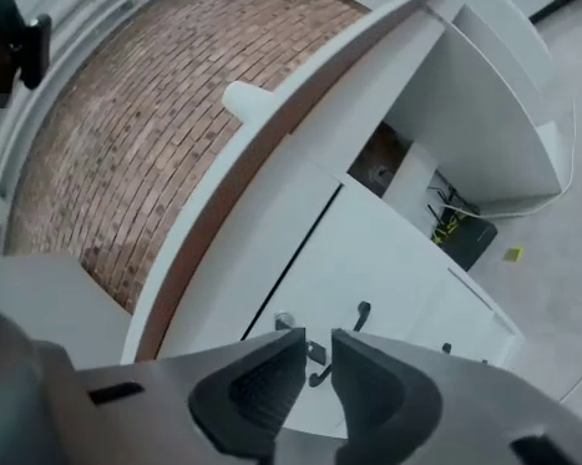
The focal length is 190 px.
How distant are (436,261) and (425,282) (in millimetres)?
32

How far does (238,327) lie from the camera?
19.4 centimetres

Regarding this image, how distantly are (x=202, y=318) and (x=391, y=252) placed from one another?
0.744ft

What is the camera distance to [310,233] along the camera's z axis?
19.8 cm

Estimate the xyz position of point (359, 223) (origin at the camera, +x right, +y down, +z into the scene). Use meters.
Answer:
(0.075, -0.010, 0.197)

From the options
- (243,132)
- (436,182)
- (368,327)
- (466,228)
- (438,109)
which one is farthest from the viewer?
(436,182)

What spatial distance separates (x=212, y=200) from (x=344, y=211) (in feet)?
0.431

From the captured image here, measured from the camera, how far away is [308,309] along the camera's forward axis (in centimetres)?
19.3

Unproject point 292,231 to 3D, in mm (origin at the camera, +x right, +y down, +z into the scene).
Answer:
(1, -1, 197)

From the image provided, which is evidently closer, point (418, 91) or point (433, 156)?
point (418, 91)

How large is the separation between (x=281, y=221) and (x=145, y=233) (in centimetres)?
79.3

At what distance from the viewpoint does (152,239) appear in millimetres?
709

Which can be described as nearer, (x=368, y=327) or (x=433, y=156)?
(x=368, y=327)

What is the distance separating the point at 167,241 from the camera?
0.132m

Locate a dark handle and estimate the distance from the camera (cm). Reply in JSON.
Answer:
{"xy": [362, 317], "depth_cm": 18.7}

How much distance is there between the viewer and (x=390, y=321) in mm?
196

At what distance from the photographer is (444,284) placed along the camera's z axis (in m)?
0.199

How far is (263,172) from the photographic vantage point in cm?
19.3
